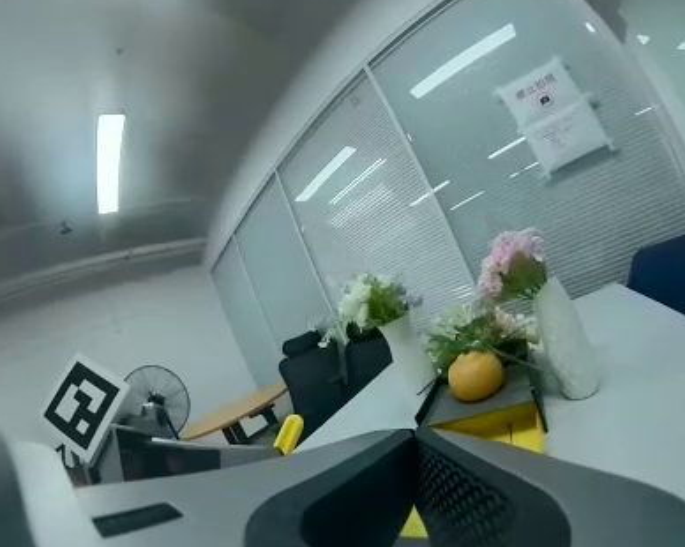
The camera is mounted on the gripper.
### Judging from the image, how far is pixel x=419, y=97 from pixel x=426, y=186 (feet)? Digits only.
1.6

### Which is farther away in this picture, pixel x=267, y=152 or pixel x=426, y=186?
pixel x=267, y=152

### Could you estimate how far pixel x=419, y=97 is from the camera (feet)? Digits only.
4.1

